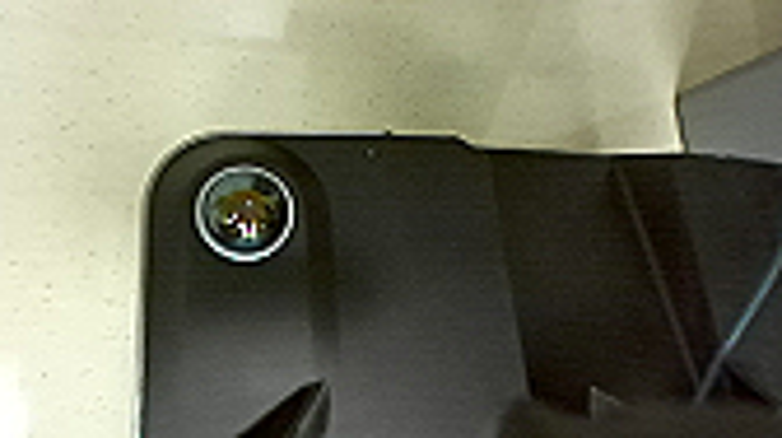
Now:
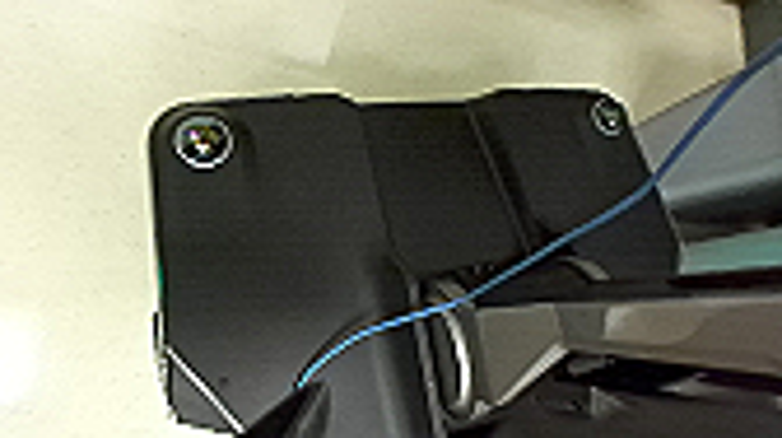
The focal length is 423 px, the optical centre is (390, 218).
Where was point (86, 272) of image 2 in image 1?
[41, 333]
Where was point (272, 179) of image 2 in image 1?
[354, 282]
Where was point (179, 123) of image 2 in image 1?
[207, 179]
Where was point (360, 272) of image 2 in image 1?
out of view
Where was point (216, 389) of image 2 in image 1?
out of view
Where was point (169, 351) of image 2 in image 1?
out of view
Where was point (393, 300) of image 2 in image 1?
out of view
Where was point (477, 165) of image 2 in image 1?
[631, 255]
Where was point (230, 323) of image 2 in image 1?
out of view
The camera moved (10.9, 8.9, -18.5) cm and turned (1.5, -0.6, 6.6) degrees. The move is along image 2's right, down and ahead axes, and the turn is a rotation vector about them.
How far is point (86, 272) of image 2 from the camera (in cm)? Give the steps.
Match in image 1: (41, 333)
Lens distortion: small
With the camera's turn undone = (41, 333) rotated by (-1.5, 0.6, -6.6) degrees = (61, 383)
Disparity in y = 383 - 272 = 111 px
Pixels from centre = 383 - 218 = 165 px
Depth = (focal length * move down - pixels from centre * move ahead) / disparity = (423 * 8.9 - 165 * (-18.5)) / 111 = (3764.7 - (-3052.5)) / 111 = 6817.2 / 111 = 61.4 cm
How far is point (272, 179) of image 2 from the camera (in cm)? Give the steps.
Match in image 1: (354, 282)
Lens distortion: small
With the camera's turn undone = (354, 282) rotated by (-1.5, 0.6, -6.6) degrees = (367, 297)
Disparity in y = 297 - 179 = 118 px
Pixels from centre = 297 - 218 = 79 px
Depth = (focal length * move down - pixels from centre * move ahead) / disparity = (423 * 8.9 - 79 * (-18.5)) / 118 = (3764.7 - (-1461.5)) / 118 = 5226.2 / 118 = 44.3 cm
